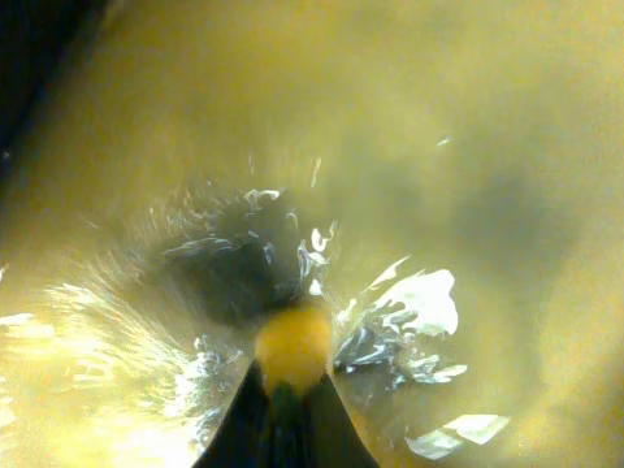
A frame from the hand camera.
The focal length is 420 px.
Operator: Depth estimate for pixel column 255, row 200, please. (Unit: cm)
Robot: That's 9.0 cm.
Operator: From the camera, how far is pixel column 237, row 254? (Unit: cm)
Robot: Roughly 9.2 cm from the viewpoint.
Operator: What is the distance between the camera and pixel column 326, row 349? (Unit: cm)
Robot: Its depth is about 9.5 cm.
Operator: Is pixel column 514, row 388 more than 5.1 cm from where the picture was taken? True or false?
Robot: True
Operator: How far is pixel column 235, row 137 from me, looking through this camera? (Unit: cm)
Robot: I'd estimate 8.5 cm.
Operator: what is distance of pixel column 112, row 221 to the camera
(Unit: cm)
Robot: 8.7 cm, roughly.
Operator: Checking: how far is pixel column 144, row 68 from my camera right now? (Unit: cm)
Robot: About 8.0 cm.
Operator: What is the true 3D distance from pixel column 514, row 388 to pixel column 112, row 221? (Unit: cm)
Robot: Around 10.6 cm, point to point.
